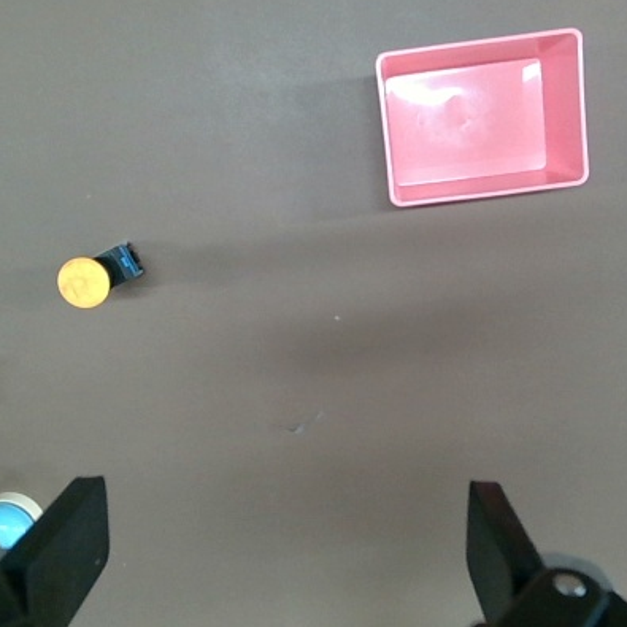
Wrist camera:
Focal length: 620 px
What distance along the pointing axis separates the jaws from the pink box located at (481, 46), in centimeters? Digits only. 29.8
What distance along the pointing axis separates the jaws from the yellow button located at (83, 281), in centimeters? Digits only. 29.9
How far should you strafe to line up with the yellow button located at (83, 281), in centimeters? 17.3 to the left
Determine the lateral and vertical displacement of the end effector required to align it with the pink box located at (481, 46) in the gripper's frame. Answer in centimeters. 11.9 to the right and 18.9 up
